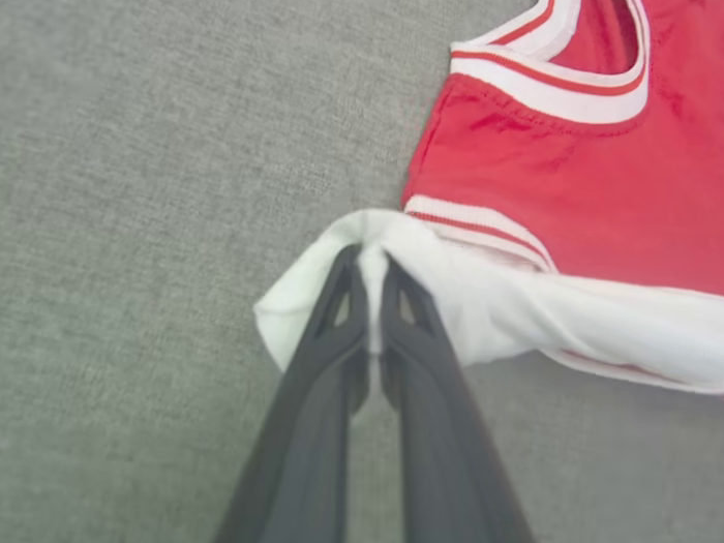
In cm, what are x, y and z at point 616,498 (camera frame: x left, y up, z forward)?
(-8.6, -7.6, 17.1)

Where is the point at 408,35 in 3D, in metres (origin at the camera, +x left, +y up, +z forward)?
(-0.018, 0.093, 0.191)

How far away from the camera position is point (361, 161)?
0.168 m

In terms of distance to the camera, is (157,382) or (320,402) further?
(157,382)

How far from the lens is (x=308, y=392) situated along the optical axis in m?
0.072

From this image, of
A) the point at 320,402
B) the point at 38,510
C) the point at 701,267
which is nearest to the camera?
the point at 320,402

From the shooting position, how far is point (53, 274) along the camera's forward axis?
136 mm

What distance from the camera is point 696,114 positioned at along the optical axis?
228 mm

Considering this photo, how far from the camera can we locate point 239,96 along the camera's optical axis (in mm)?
161

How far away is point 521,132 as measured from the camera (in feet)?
0.630

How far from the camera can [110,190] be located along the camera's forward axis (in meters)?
0.144

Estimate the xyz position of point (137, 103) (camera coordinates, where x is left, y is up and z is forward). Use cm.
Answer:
(6.7, 5.1, 15.2)

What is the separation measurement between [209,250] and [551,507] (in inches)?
5.20

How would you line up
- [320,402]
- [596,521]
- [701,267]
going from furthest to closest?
[701,267] → [596,521] → [320,402]

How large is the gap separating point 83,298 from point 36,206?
0.028 metres

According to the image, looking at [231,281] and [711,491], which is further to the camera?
[711,491]

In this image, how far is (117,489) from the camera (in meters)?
0.132

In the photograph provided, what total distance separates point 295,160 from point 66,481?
104 mm

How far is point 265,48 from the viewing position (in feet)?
0.558

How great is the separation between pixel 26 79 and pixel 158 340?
86 mm

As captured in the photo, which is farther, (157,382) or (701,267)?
(701,267)

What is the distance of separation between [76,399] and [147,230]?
0.046m
